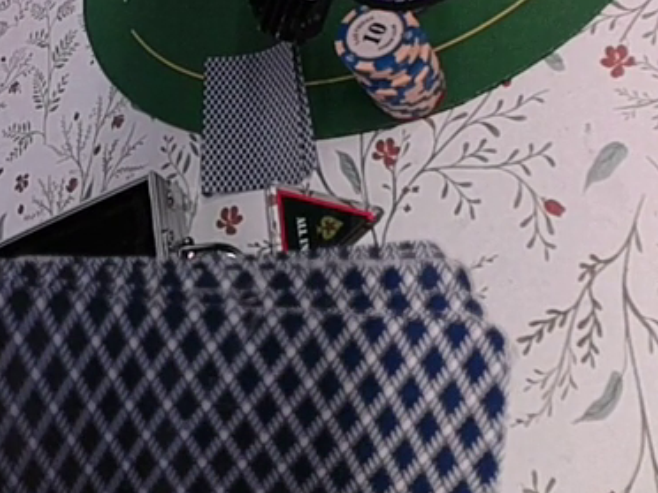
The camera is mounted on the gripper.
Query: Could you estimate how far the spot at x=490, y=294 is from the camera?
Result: 271 millimeters
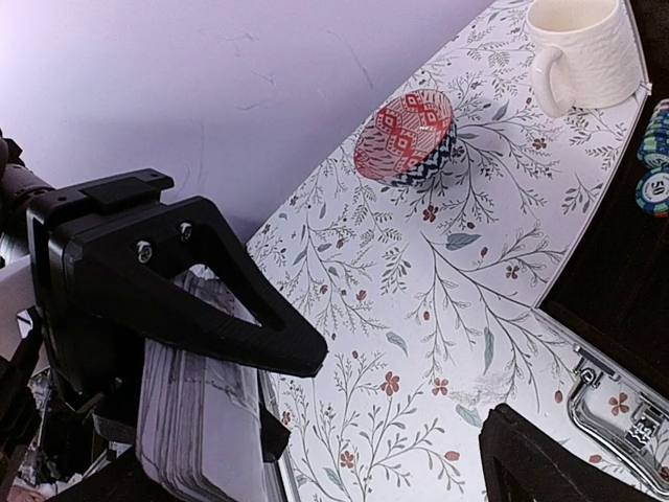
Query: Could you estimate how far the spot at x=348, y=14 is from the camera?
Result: 459 millimeters
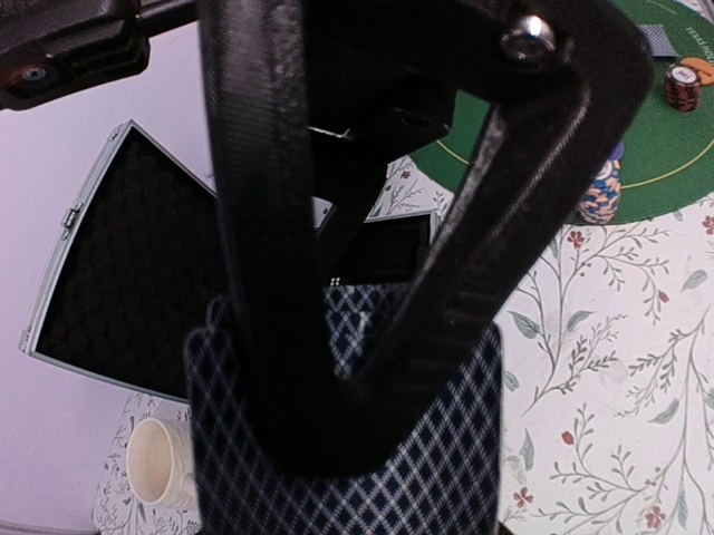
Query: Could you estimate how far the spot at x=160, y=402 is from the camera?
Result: 451 millimeters
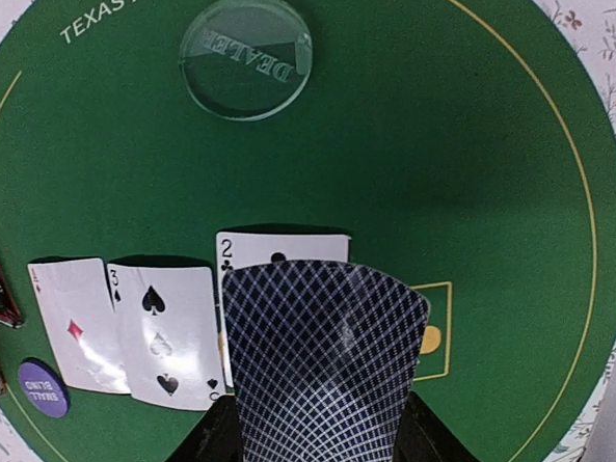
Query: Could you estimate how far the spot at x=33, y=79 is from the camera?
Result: 148 millimeters
